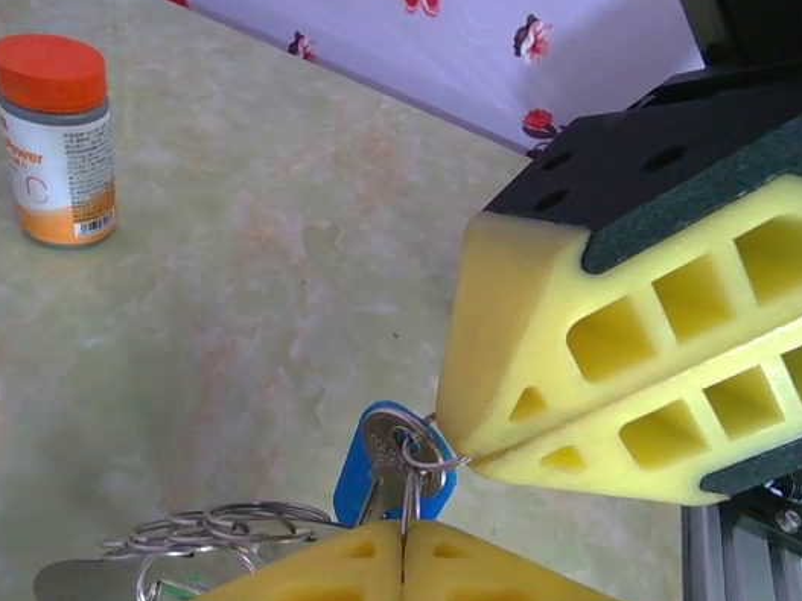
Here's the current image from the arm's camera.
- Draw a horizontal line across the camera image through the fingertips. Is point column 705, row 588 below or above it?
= below
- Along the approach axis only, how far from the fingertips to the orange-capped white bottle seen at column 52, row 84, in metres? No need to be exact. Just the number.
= 0.24
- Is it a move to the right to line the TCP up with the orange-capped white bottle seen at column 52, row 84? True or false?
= false
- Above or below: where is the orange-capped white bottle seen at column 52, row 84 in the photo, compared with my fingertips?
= above
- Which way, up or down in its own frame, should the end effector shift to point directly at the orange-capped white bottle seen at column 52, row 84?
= up
